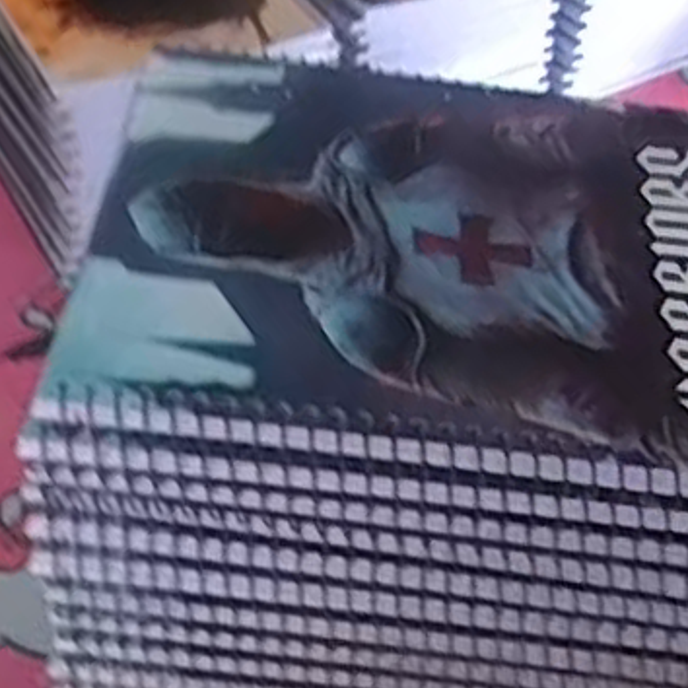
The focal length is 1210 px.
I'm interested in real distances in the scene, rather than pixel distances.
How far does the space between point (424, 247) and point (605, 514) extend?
87mm

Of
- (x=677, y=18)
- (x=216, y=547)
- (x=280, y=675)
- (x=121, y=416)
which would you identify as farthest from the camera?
(x=677, y=18)

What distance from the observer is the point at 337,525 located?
0.30 meters

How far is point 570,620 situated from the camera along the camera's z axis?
12.48 inches

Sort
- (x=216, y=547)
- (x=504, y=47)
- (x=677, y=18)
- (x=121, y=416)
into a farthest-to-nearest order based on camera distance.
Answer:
(x=677, y=18)
(x=504, y=47)
(x=216, y=547)
(x=121, y=416)

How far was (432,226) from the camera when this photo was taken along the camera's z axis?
33.4 centimetres

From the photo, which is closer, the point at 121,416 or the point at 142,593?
the point at 121,416

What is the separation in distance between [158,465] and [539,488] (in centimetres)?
8.9

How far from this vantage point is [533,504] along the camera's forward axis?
0.29 m

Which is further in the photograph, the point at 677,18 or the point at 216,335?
the point at 677,18

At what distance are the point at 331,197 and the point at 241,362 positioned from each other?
69mm

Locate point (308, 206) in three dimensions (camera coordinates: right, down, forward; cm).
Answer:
(-1.0, -3.8, 33.6)

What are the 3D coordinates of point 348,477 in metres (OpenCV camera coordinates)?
(0.001, 0.031, 0.284)

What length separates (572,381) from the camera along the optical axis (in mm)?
296

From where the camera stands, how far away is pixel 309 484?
0.29 meters

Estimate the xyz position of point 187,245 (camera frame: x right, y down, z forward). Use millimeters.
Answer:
(-42, -26, 320)

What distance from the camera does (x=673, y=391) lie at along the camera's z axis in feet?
0.98

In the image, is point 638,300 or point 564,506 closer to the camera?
point 564,506

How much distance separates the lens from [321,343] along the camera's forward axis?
29.8 cm

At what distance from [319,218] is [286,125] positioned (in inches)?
1.62

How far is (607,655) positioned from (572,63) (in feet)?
1.69

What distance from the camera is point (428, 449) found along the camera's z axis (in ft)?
0.91

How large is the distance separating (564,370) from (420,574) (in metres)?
0.06
